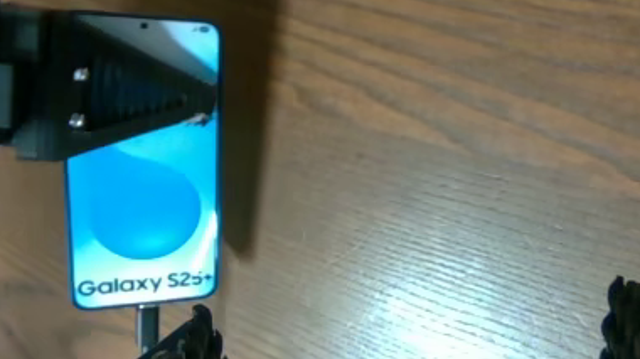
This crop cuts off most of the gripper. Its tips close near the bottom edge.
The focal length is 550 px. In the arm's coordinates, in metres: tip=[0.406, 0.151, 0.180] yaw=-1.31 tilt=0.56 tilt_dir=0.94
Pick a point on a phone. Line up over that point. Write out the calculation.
Phone: at (144, 203)
Spot straight below the gripper: (539, 222)
Offset right in the picture ≈ -0.195 m
Offset up in the picture ≈ 0.006 m
Picture right, in the arm's axes = (cos(yaw), sin(yaw)) = (cos(-1.31), sin(-1.31)) = (0.258, -0.966)
Picture up, in the arm's axes = (-sin(yaw), cos(yaw)) = (0.966, 0.258)
Move = offset right * picture right + offset up * picture up = -0.195 * (0.258, -0.966) + 0.006 * (0.966, 0.258) = (-0.045, 0.190) m
Goal = tip + move = (0.406, 0.151) + (-0.045, 0.190) = (0.361, 0.341) m
Distance to move = sqrt((-0.045)^2 + 0.190^2) = 0.195 m
Already lined up (within 0.02 m)? 0.195 >= 0.02, so no
